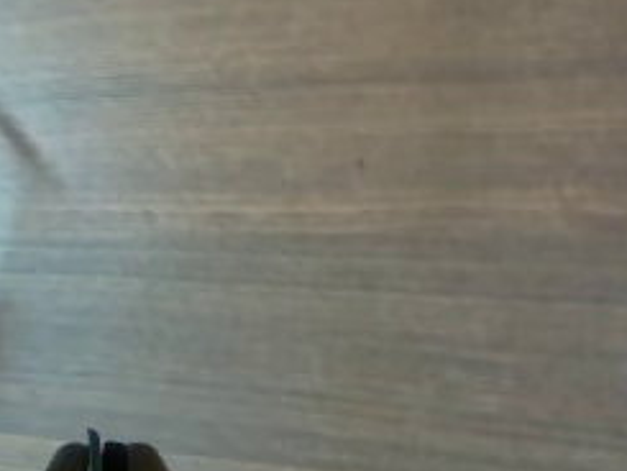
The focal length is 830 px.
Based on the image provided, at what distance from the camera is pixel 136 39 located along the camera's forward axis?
309 millimetres

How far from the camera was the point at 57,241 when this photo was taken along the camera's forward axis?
12.42 inches

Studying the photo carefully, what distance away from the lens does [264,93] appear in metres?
0.304

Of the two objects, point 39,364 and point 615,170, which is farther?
point 39,364

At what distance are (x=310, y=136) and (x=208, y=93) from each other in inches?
1.62

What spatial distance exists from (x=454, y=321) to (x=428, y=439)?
41 millimetres

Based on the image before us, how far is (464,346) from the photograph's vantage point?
0.299m

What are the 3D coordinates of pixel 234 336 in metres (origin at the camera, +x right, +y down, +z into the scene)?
(-0.030, 0.037, 0.308)

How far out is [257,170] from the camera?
12.04 inches

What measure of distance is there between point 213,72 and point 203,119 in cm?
1.8

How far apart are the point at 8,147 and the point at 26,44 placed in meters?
0.042

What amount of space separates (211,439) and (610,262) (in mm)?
146

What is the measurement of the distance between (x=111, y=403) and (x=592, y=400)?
0.537 feet

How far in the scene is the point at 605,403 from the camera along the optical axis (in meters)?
0.295

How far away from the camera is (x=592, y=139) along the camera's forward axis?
0.293m

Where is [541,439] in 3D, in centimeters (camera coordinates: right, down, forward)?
(7.0, 6.5, 29.7)

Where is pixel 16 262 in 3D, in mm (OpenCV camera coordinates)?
(-118, 12, 318)

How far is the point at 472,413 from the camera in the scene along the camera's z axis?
0.983ft

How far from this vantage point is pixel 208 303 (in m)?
0.309
